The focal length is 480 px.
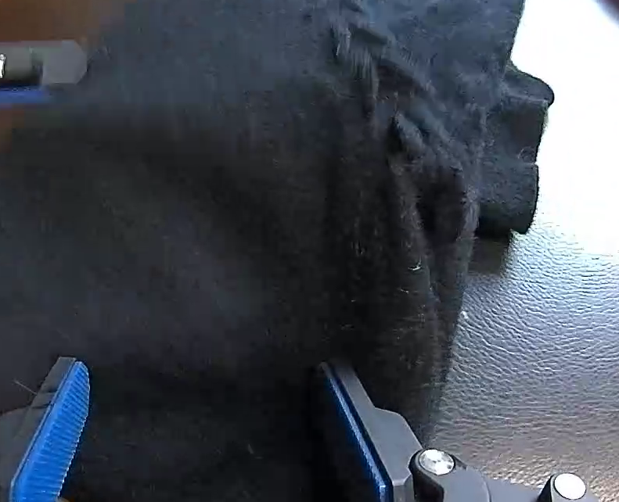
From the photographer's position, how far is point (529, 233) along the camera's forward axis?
19.1cm

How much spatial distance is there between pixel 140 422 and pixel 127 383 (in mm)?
12

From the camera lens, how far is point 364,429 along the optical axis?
9.5 centimetres

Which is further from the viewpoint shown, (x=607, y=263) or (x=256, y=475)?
(x=607, y=263)

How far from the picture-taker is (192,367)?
12.9 cm

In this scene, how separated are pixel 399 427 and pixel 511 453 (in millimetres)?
75

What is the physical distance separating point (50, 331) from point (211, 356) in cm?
5.2

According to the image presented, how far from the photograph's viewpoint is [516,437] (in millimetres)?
145

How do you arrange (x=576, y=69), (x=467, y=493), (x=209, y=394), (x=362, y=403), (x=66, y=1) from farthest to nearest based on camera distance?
(x=66, y=1), (x=576, y=69), (x=209, y=394), (x=362, y=403), (x=467, y=493)

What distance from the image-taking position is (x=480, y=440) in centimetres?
14.7

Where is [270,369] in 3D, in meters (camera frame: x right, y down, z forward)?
(-0.010, 0.033, 0.131)

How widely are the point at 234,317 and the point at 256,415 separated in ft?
0.094

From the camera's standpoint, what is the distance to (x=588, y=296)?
17.0cm

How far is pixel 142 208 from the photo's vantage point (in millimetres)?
148

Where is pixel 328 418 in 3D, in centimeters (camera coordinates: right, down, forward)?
(0.6, 4.0, 11.2)

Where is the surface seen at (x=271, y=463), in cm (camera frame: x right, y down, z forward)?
(-0.8, 5.9, 12.5)

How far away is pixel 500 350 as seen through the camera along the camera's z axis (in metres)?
0.165

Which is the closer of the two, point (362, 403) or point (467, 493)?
point (467, 493)

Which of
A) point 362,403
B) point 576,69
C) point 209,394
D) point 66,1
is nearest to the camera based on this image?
point 362,403

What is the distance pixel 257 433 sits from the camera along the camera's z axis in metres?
0.128

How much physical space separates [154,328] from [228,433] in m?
0.037

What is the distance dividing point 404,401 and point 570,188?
0.140 m

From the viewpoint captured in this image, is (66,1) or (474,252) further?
(66,1)
